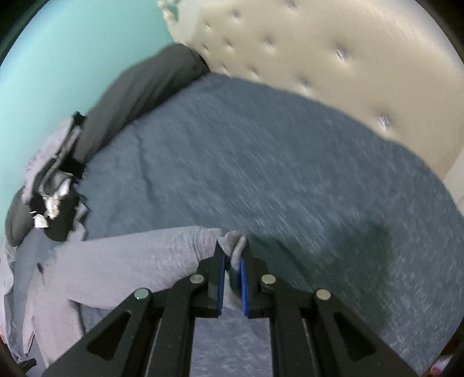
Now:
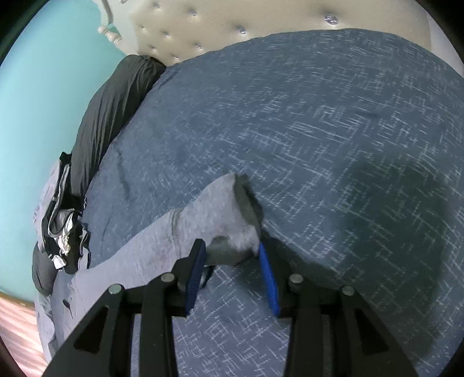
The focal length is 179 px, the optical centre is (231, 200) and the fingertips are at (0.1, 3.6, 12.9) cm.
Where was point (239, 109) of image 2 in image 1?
[291, 175]
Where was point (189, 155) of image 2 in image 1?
[236, 194]
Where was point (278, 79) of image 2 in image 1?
[328, 164]
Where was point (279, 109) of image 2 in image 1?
[323, 195]
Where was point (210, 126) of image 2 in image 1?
[261, 176]
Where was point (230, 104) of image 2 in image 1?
[282, 164]
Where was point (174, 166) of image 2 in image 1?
[219, 196]
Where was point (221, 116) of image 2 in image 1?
[273, 172]
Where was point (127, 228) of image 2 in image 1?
[147, 230]
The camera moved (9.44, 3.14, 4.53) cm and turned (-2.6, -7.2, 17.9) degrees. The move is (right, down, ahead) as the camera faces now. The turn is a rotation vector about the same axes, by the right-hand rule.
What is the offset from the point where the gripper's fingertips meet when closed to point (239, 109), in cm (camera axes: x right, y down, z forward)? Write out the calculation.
In image 1: (291, 175)
Lens distortion: small
Corrected for the turn = (291, 175) rotated by (2.6, 7.2, -17.9) degrees = (305, 143)
Disparity in x = 305 - 239 = 66 px
Pixels from centre = 305 - 231 = 74 px
Depth = (focal length * move right - pixels from centre * move ahead) / disparity = (179 * 9.44 - 74 * 4.53) / 66 = (1689.76 - 335.22) / 66 = 1354.54 / 66 = 20.5 cm
Right of the camera: about 1.0 cm
Down from the camera: about -11.4 cm
Offset = (right, down, depth) - fingertips = (1.0, -11.4, 20.5) - (0.1, 3.6, 12.9) = (0.9, -15.0, 7.6) cm
Between the fingers? no
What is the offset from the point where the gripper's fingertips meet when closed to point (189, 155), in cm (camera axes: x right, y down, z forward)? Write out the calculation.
In image 1: (236, 194)
Lens distortion: small
Corrected for the turn = (236, 194) rotated by (2.6, 7.2, -17.9) degrees = (255, 181)
Disparity in x = 255 - 189 = 66 px
Pixels from centre = 255 - 231 = 24 px
Depth = (focal length * move right - pixels from centre * move ahead) / disparity = (179 * 9.44 - 24 * 4.53) / 66 = (1689.76 - 108.72) / 66 = 1581.04 / 66 = 24.0 cm
Right of the camera: about -5.9 cm
Down from the camera: about -6.2 cm
Offset = (right, down, depth) - fingertips = (-5.9, -6.2, 24.0) - (0.1, 3.6, 12.9) = (-6.0, -9.8, 11.1) cm
Between the fingers? no
